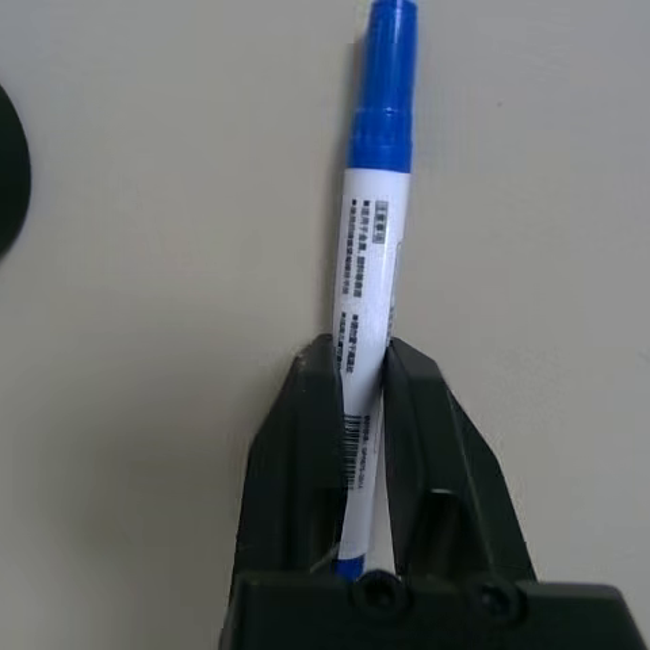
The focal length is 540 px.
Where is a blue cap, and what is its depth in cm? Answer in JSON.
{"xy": [381, 141], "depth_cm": 11.3}
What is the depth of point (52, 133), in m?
0.144
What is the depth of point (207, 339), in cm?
14.5
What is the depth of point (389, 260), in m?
0.120
